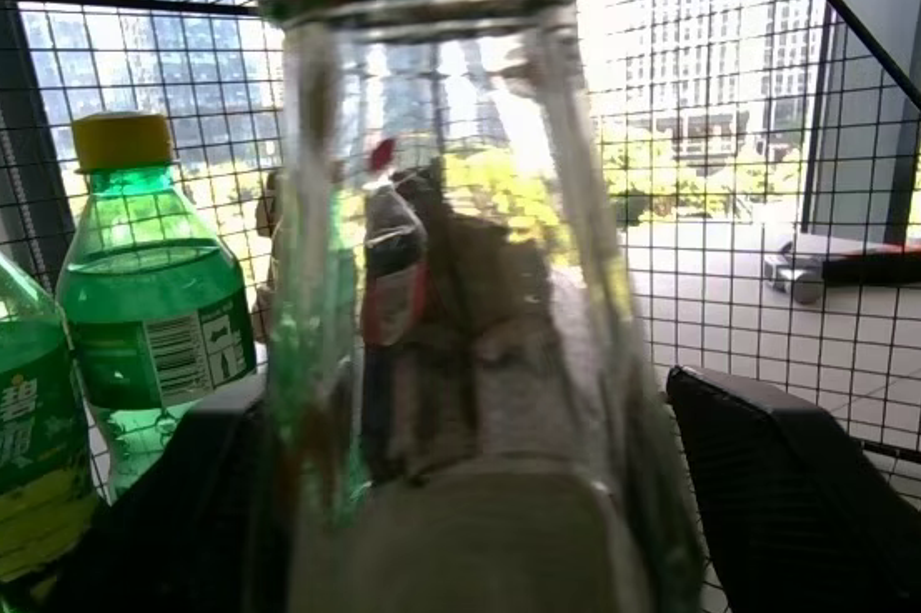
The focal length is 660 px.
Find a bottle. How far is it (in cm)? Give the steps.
Location: (150, 292)
Endpoints: (66, 316), (240, 269)
Apparent size = sqrt((240 - 66)^2 + (316 - 269)^2) = 180 px
Real size ≈ 5.5 cm
Depth = focal length * real size / apparent size = 660 * 5.5 / 180 = 20.2 cm
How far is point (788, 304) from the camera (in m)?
0.481
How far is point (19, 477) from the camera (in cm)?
17.6
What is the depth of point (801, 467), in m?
0.068
